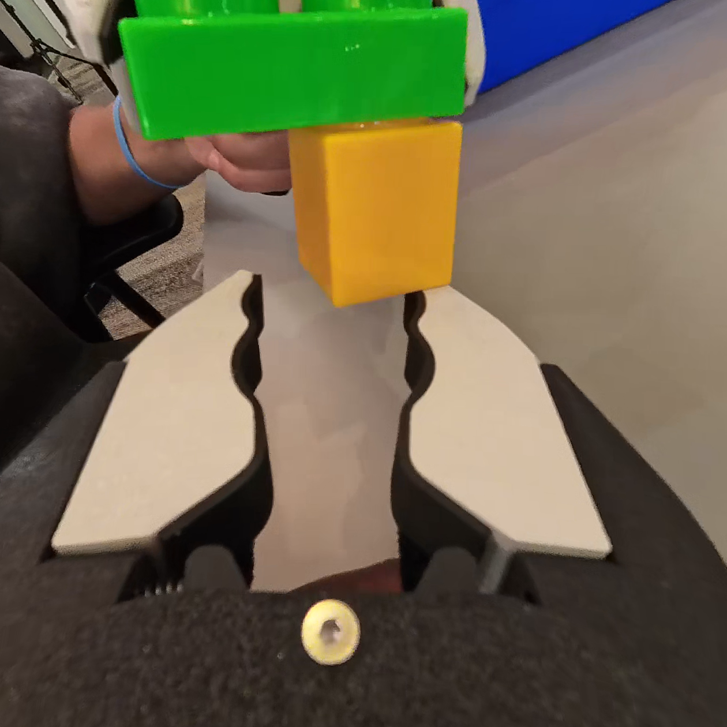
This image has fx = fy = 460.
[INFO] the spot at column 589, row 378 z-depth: 192 mm
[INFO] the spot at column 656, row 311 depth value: 198 mm
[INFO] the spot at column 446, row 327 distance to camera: 104 mm
